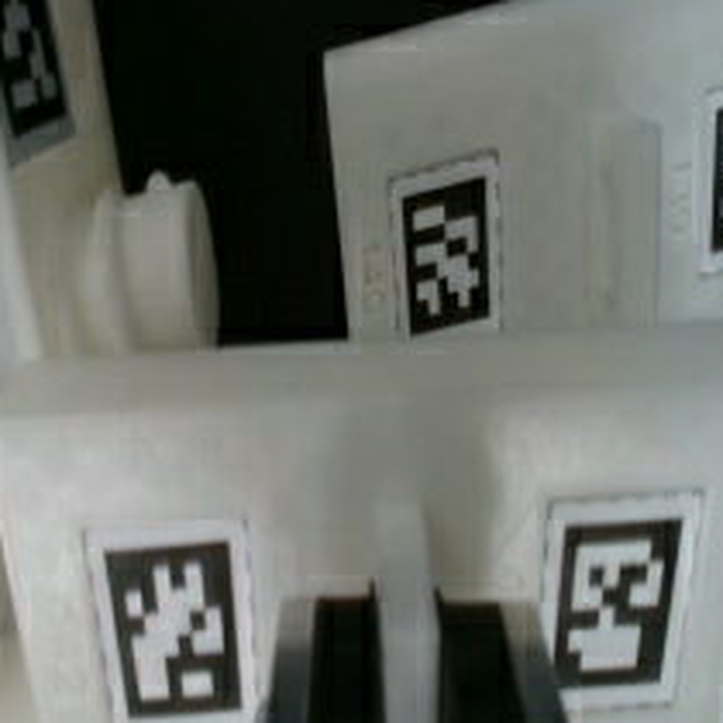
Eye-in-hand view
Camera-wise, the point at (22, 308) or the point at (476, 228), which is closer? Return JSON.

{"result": "point at (22, 308)"}

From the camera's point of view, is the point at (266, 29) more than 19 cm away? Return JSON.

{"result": false}

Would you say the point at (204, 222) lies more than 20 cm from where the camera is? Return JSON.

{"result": false}

